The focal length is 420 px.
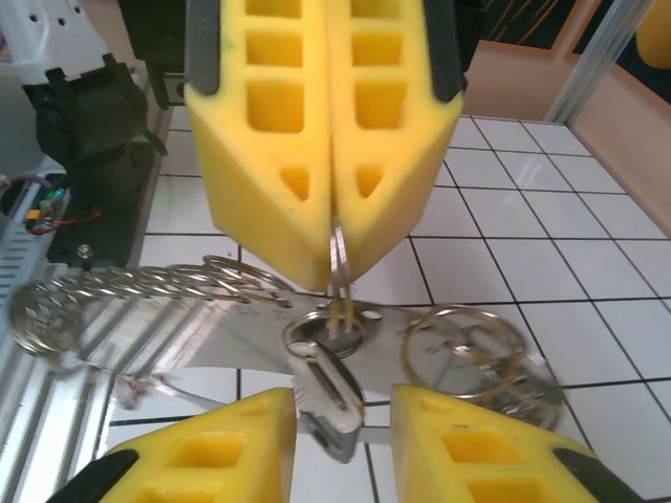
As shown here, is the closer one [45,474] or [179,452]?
[179,452]

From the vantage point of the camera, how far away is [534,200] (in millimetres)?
596

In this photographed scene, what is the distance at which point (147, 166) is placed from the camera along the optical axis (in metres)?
0.50

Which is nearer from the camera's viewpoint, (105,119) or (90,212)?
(105,119)

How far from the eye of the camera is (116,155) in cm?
40.1

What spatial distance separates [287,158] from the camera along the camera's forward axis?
0.07 meters

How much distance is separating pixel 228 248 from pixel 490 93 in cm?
60.4

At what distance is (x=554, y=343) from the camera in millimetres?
429

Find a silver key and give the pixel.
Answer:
(333, 390)

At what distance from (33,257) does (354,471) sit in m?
0.35

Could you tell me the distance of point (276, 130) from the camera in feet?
0.26

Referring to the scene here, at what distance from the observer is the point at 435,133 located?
7.3cm

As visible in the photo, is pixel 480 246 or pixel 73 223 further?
pixel 480 246

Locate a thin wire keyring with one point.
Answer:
(339, 258)

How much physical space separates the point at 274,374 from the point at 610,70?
2.599 feet

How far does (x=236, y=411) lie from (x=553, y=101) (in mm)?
922

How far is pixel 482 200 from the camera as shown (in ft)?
1.89

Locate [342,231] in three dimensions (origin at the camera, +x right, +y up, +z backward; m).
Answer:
(0.001, 0.004, -0.067)

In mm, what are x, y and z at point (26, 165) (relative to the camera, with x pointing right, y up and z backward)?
(-359, 106, -477)
